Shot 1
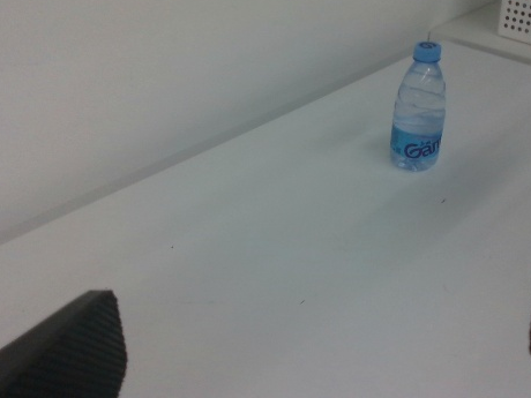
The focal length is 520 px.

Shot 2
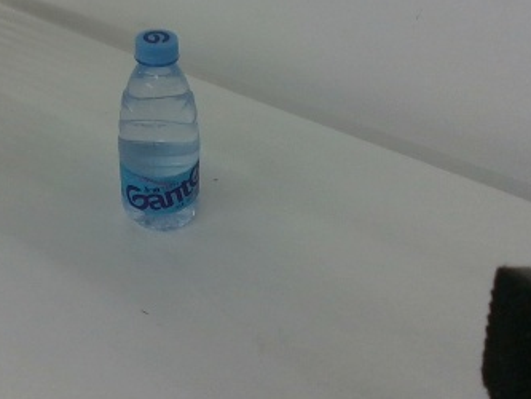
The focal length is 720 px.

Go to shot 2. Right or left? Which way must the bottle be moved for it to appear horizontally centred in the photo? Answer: right
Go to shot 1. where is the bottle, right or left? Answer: right
